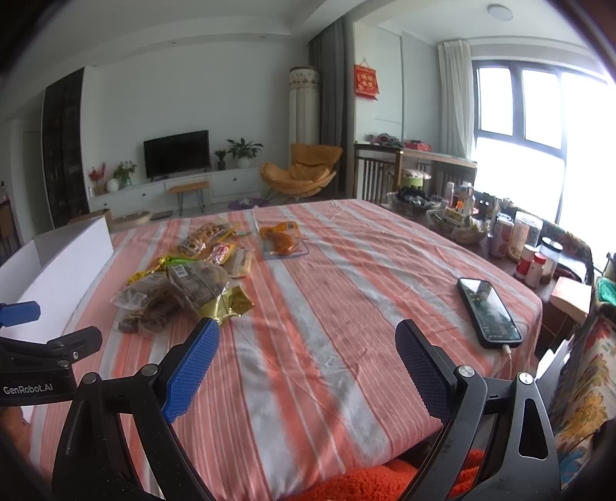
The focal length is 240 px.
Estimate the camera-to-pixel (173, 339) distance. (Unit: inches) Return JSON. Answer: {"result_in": 9.8}
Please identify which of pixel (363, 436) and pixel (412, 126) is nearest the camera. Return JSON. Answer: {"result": "pixel (363, 436)"}
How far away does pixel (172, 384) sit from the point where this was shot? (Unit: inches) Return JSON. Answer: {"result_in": 2.4}
